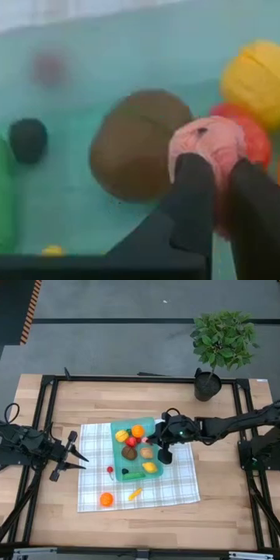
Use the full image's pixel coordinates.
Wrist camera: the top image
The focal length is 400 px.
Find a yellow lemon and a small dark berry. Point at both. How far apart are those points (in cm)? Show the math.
Yellow lemon: pixel (264, 81), depth ≈ 22.9 cm
Small dark berry: pixel (27, 139), depth ≈ 23.8 cm
Offset in the image plane ≈ 14.4 cm
Depth offset = 23.8 − 22.9 = 0.9 cm
Distance = √(offset in the image plane² + depth offset²) = √(14.4² + 0.9²) = 14.4 cm
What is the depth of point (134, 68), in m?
0.259
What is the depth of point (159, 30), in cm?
24.2
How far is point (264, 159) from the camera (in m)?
0.209
